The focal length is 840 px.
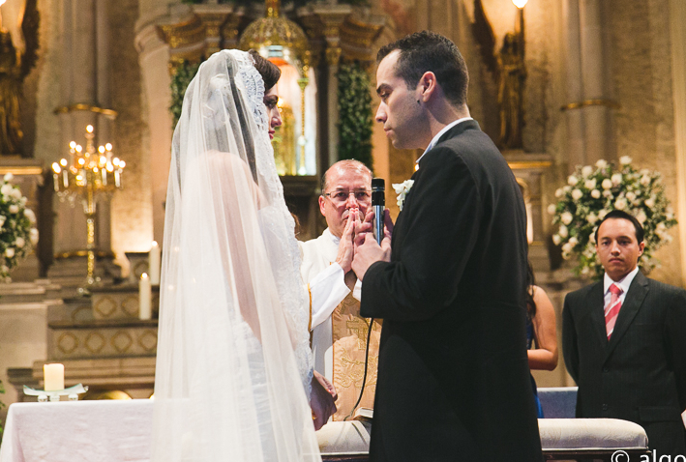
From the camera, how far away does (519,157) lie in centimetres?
978

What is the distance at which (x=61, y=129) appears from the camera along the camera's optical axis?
10304 mm

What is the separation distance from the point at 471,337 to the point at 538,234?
782cm

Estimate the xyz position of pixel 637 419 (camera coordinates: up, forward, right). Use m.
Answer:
(-0.96, 4.25, 1.50)

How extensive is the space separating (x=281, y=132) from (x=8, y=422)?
500 centimetres

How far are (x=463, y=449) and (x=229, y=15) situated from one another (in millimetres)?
7279

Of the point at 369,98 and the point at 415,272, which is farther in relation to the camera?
the point at 369,98

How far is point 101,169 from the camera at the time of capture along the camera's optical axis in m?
8.91

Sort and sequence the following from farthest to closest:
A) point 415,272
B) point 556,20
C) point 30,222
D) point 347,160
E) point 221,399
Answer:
point 556,20
point 30,222
point 347,160
point 221,399
point 415,272

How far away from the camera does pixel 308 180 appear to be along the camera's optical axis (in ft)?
28.1

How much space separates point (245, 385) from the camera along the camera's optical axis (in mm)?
2656

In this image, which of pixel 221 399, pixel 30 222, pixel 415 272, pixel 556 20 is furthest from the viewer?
pixel 556 20

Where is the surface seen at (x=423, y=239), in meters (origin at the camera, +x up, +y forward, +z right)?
(-0.02, 2.25, 0.22)

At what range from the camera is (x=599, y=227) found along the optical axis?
4.98 m

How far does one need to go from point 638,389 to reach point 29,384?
20.8 ft

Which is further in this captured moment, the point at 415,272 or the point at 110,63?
the point at 110,63

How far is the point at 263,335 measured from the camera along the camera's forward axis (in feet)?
8.79

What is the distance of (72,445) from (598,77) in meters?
7.67

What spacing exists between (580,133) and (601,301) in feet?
18.5

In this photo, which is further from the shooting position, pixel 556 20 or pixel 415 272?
pixel 556 20

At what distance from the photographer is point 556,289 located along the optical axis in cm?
958

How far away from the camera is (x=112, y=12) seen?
1087 centimetres

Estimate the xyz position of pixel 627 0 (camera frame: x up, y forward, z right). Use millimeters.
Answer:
(2913, 10483, 3591)
